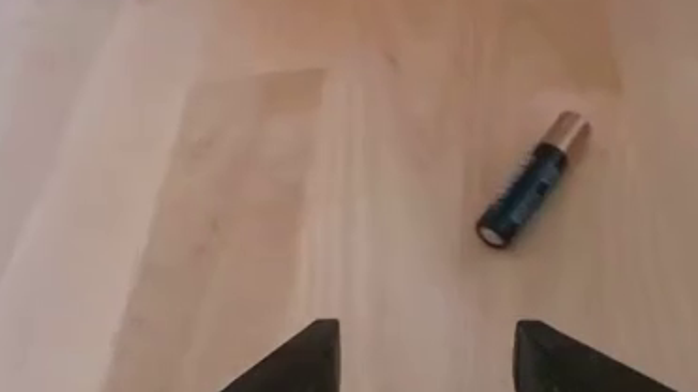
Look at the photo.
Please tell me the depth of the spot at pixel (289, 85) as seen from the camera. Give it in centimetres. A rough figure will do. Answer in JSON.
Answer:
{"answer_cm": 21}
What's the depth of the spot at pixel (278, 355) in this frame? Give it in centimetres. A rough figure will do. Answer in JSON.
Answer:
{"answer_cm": 9}
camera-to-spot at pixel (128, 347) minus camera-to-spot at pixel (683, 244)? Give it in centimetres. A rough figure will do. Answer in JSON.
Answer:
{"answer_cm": 2}
